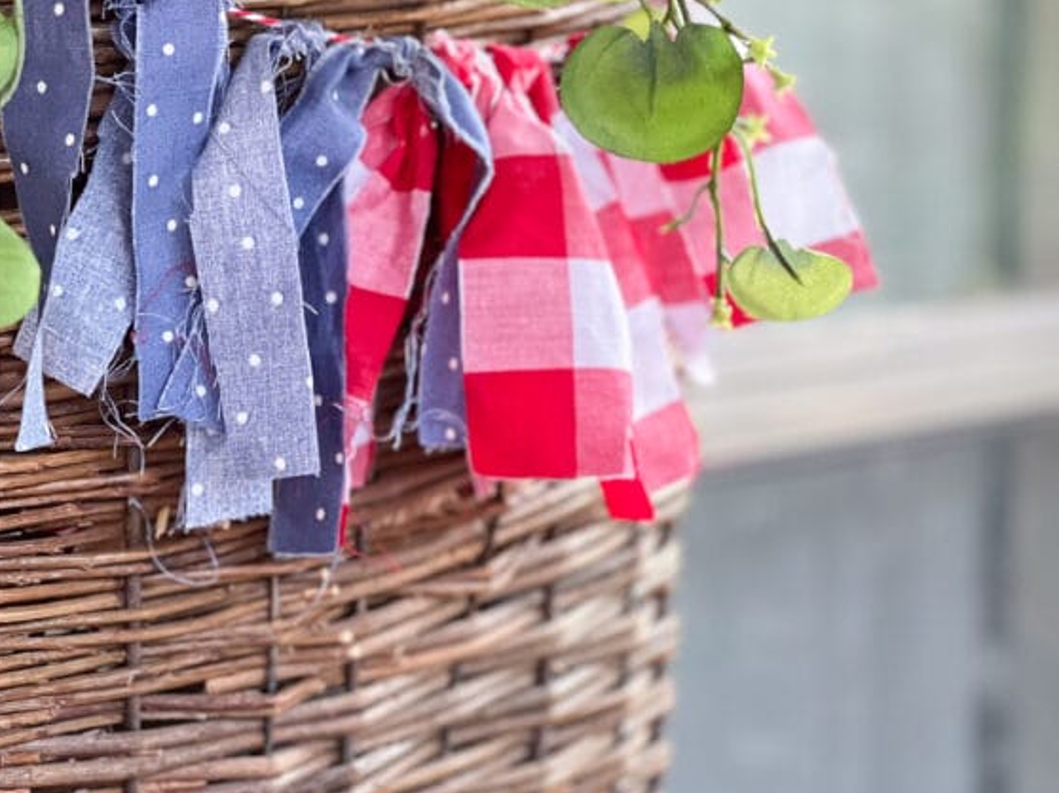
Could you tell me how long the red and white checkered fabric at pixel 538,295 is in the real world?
11.6 cm.

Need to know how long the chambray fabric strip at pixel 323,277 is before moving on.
13.3 cm.

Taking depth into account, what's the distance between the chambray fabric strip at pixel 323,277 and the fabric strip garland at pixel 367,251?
2.0 cm.

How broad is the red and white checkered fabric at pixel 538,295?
4.2 cm.

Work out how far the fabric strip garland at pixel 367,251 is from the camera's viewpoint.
76.9 cm.

